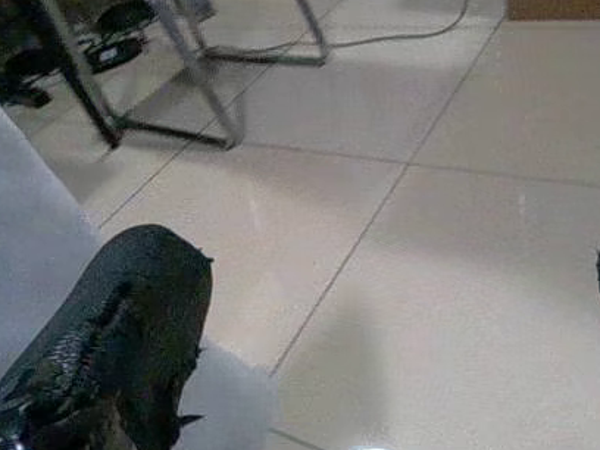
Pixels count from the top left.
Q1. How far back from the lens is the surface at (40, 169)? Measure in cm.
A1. The camera is 27.5 centimetres from the surface at (40, 169).

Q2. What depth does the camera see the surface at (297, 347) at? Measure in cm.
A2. Around 86.9 centimetres.

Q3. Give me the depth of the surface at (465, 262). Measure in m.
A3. It's about 0.878 metres away.

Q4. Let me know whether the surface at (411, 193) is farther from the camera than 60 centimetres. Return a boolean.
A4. true

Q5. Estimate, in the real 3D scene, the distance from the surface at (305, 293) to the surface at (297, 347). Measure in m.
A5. Approximately 0.099 metres.

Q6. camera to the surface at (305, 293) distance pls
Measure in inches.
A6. 37.0 inches or so.

